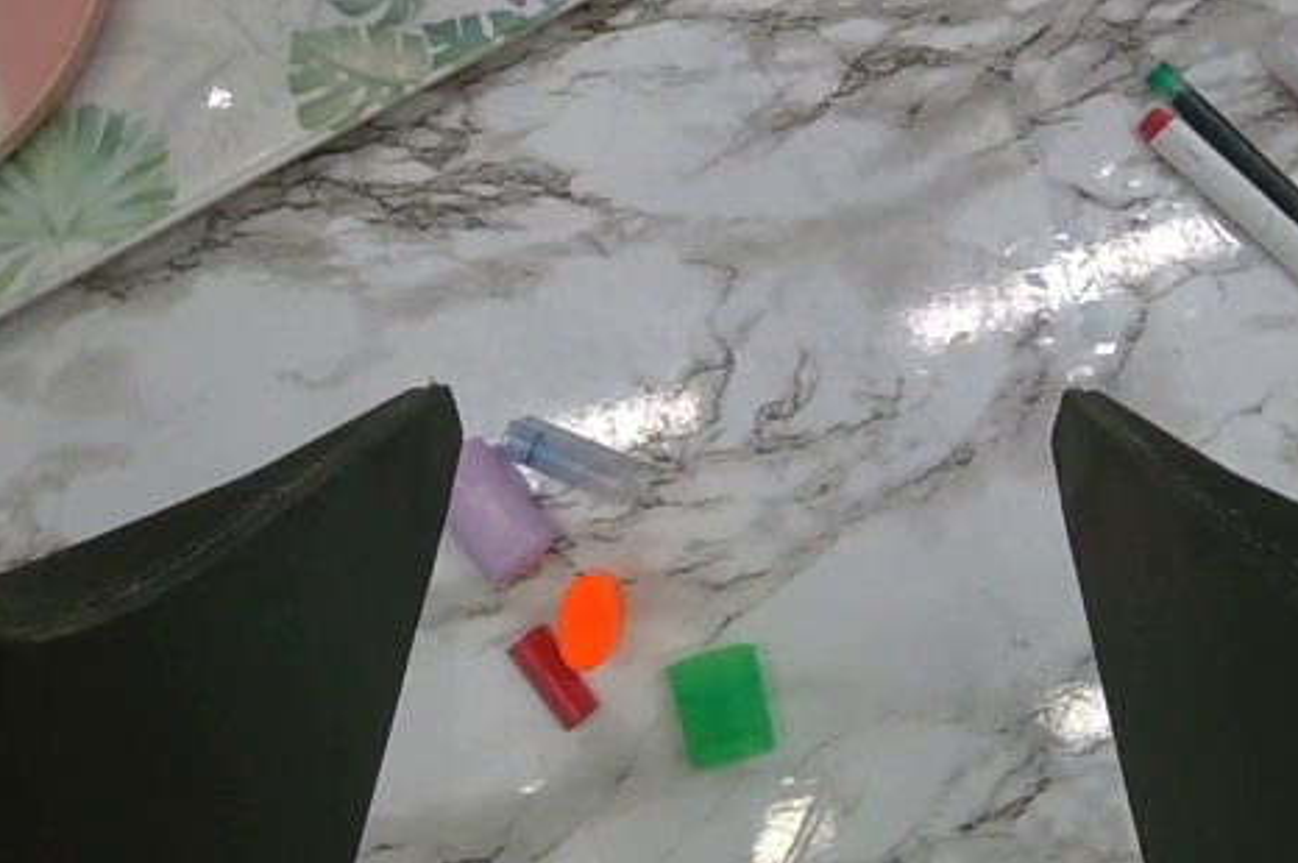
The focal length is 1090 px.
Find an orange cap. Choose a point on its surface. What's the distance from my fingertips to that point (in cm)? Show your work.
Where the fingertips would meet: at (754, 415), depth ~ 14.9 cm
Orange cap: at (591, 611), depth ~ 31.9 cm
Ahead = object depth - fingertip depth = 31.9 - 14.9 = 17.0 cm
Right of the fingertips ~ -5.5 cm
Down from the fingertips ~ 7.9 cm
Straight-line distance = sqrt(ahead**2 + right**2 + down**2) = sqrt(17.0**2 + (-5.5)**2 + 7.9**2) = 19.5 cm
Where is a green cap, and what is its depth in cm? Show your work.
Pixel: (717, 689)
Edges: (709, 652), (736, 760)
Size in pixels = sqrt((736 - 709)**2 + (760 - 652)**2) = 111 px
Real size ~ 3.1 cm
Depth = focal length * real size / size in pixels = 1090 * 3.1 / 111 = 30.4 cm
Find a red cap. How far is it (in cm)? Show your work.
Pixel: (555, 683)
Edges: (524, 635), (583, 716)
Size in pixels = sqrt((583 - 524)**2 + (716 - 635)**2) = 100 px
Real size ~ 2.9 cm
Depth = focal length * real size / size in pixels = 1090 * 2.9 / 100 = 31.6 cm
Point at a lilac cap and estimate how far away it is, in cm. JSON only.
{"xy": [499, 527], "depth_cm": 31.8}
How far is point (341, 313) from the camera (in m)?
0.347
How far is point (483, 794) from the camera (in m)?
0.318
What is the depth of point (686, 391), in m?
0.348
